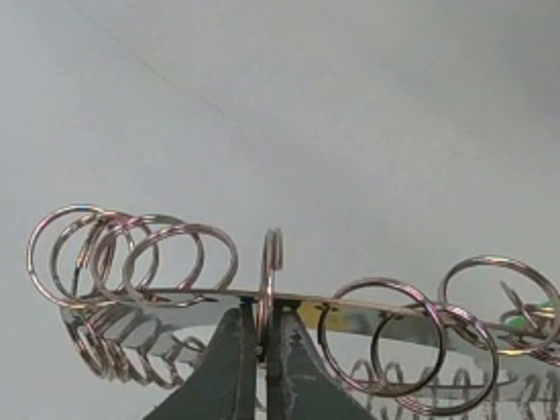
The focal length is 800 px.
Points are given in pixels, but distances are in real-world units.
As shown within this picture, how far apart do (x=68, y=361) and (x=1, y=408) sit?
1.88 inches

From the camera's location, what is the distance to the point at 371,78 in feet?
1.406

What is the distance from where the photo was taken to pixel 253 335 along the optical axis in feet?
0.433

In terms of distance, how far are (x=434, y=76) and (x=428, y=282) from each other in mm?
111

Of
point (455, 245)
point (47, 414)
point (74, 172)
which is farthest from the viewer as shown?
point (74, 172)

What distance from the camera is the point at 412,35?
430 millimetres

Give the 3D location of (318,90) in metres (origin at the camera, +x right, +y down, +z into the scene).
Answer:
(0.021, -0.065, 0.439)

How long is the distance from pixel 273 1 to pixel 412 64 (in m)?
0.102

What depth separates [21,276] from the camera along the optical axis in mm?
466

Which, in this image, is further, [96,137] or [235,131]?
[96,137]

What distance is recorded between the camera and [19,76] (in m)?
0.532

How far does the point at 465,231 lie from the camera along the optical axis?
0.376 metres

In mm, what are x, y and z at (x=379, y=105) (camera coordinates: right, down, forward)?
(52, -55, 421)

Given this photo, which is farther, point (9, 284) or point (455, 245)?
point (9, 284)

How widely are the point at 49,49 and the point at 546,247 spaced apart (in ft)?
1.138

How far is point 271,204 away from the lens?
421mm

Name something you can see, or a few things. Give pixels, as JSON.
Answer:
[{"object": "keyring", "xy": [387, 339]}]

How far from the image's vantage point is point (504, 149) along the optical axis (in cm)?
38.5
